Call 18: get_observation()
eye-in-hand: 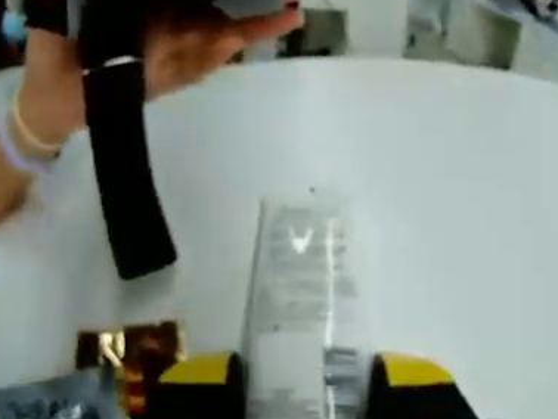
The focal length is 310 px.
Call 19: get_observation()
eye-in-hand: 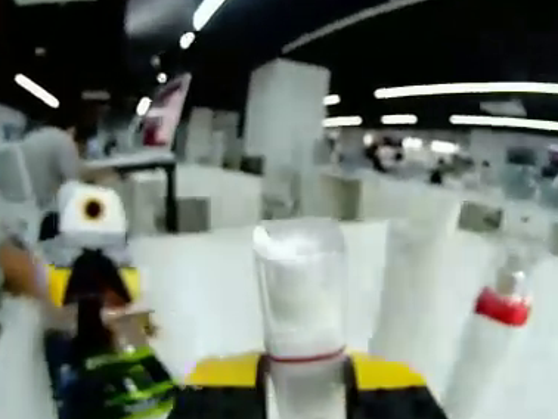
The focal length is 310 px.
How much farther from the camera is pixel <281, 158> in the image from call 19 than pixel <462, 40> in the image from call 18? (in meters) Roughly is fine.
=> 2.05 m
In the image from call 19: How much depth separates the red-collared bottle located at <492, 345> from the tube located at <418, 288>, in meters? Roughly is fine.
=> ~0.06 m
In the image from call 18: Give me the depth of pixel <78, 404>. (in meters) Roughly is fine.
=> ~0.10 m
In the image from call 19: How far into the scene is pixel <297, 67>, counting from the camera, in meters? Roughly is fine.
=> ~4.44 m
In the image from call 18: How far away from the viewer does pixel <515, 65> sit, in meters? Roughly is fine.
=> ~1.95 m
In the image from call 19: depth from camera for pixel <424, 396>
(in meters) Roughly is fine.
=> ~0.07 m
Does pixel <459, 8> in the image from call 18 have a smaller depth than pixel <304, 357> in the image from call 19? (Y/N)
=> N
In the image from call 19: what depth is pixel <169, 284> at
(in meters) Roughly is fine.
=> ~0.45 m
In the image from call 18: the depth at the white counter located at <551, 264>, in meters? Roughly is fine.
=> ~0.13 m
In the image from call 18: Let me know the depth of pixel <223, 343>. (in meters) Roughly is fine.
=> ~0.13 m
